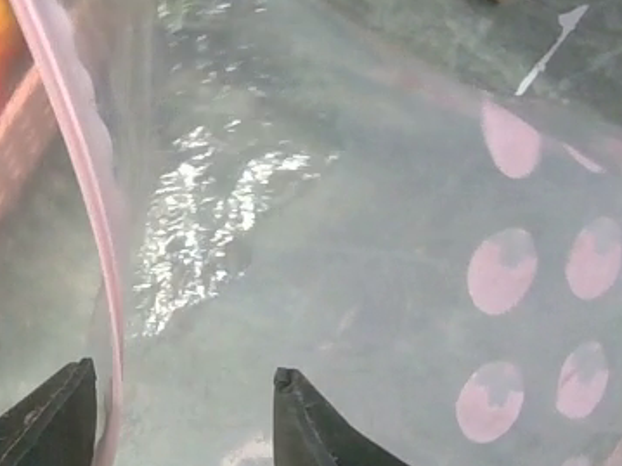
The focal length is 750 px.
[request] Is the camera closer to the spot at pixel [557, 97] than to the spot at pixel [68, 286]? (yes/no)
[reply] No.
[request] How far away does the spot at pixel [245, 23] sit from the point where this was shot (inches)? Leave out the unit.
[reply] 15.8
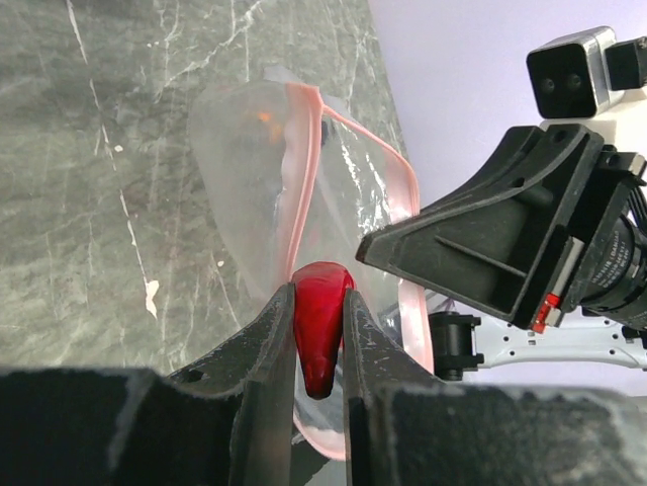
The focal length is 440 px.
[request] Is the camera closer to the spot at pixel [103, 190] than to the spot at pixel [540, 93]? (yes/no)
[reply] No.
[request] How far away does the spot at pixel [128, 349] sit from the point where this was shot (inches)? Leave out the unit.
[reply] 14.3
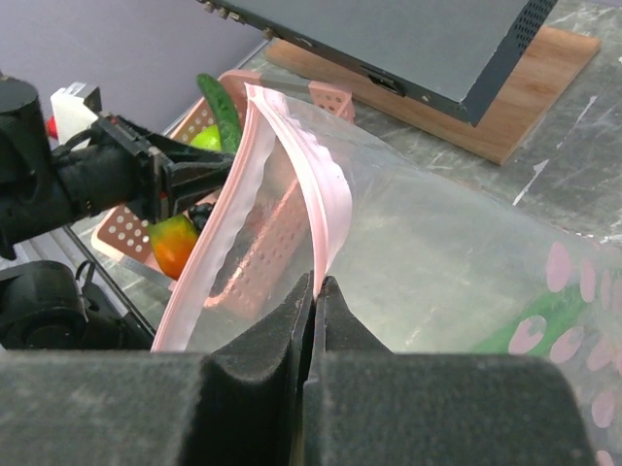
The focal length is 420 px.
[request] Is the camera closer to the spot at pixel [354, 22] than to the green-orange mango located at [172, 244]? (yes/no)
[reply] Yes.
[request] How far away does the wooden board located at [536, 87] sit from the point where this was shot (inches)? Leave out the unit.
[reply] 19.5
